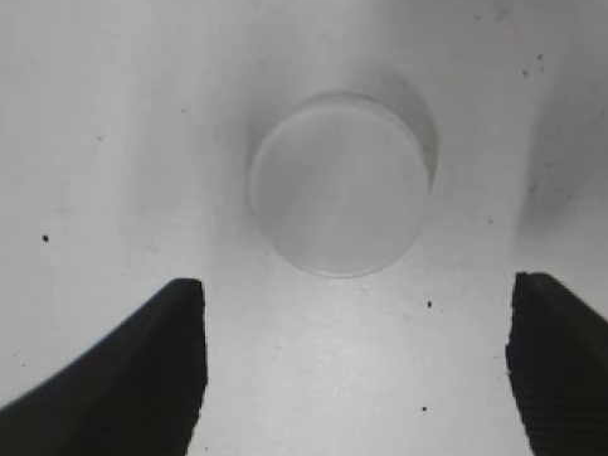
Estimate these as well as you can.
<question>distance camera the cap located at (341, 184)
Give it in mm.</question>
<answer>~139 mm</answer>
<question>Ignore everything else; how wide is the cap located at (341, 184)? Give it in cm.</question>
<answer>~4.0 cm</answer>
